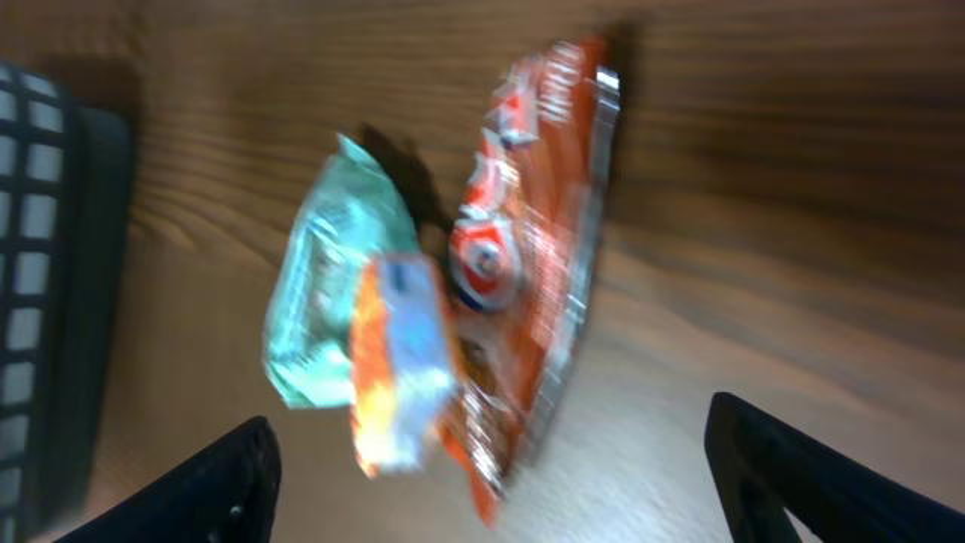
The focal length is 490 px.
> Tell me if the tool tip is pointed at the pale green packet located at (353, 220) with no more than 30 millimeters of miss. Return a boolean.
False
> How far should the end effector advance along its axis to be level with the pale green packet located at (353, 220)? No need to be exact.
It's 104 millimeters.
